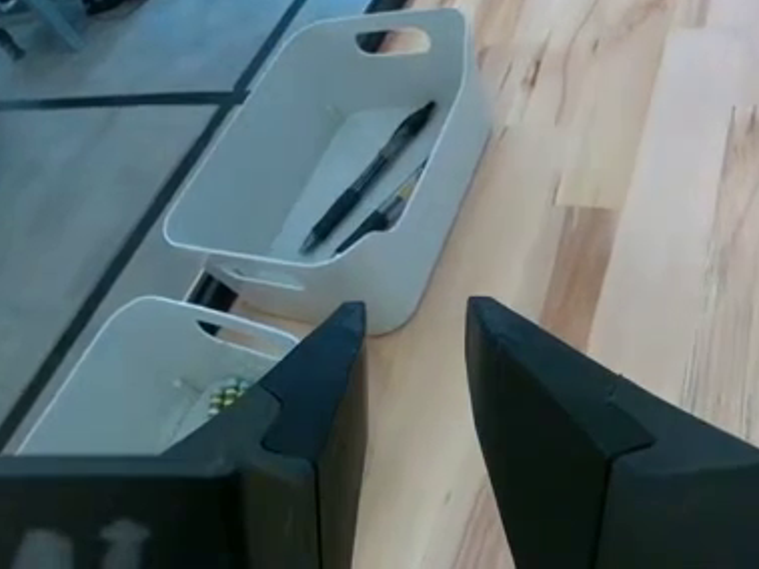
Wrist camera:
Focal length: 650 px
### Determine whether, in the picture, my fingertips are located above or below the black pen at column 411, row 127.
Below

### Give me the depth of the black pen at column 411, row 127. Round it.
18 inches

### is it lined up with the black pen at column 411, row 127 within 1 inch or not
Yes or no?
No

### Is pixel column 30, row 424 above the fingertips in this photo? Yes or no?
No

